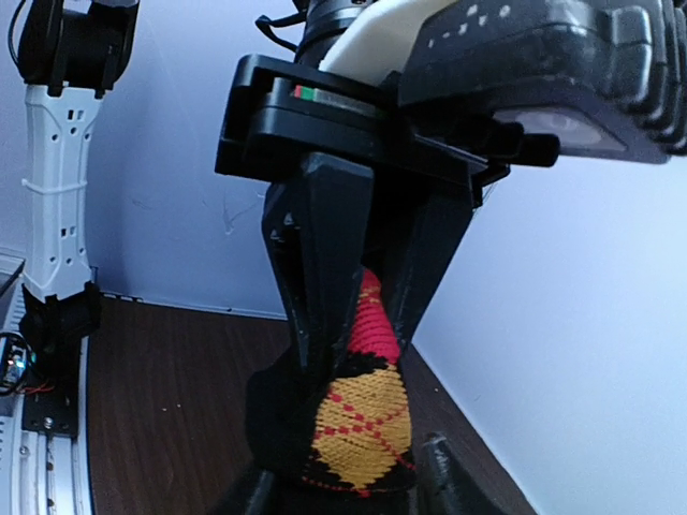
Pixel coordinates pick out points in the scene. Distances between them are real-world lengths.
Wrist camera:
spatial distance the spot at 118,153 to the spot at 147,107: 8 cm
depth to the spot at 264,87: 9 cm
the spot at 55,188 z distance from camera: 24 cm
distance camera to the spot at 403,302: 10 cm
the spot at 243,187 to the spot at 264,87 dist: 51 cm
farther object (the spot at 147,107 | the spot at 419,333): the spot at 419,333
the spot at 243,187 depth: 58 cm
